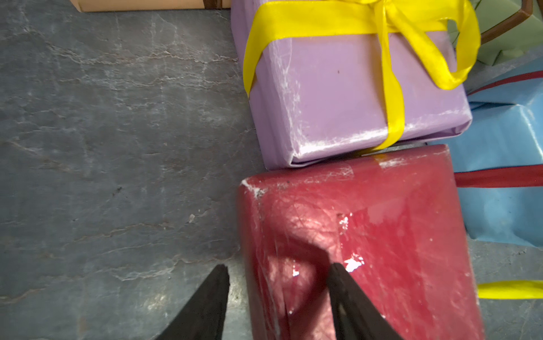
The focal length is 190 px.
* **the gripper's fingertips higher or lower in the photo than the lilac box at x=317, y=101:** lower
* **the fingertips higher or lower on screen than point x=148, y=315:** higher
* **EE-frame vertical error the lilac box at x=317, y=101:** 7 centimetres up
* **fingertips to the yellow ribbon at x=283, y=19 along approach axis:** 5 centimetres
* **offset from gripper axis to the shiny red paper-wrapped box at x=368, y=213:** 5 centimetres right / 2 centimetres up
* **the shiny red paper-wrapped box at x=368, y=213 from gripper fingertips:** 6 centimetres
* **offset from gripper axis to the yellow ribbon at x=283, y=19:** 0 centimetres right / 11 centimetres up
